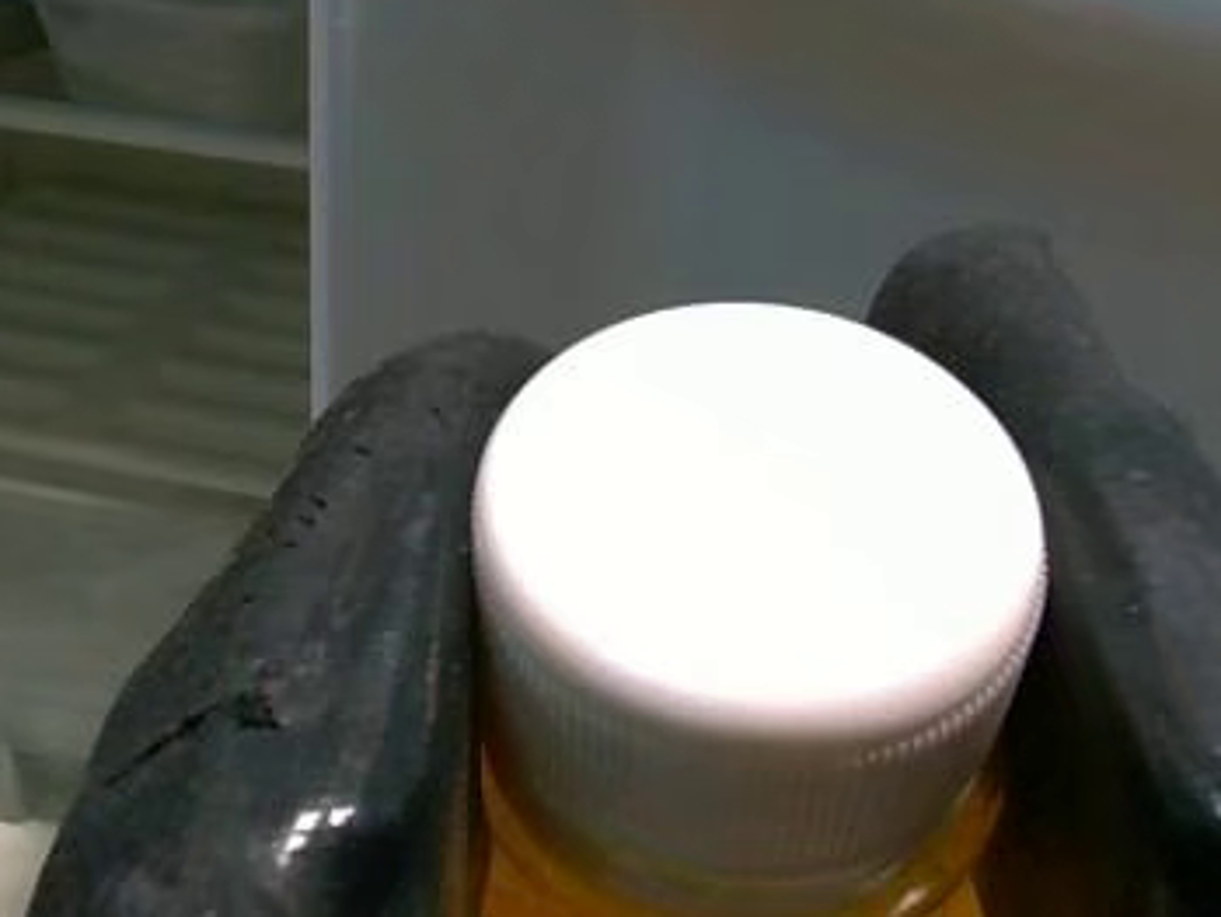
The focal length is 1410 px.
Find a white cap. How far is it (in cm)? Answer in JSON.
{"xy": [758, 531], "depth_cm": 6.8}
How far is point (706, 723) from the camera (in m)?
0.062
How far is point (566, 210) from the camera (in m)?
0.284
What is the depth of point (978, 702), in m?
0.065
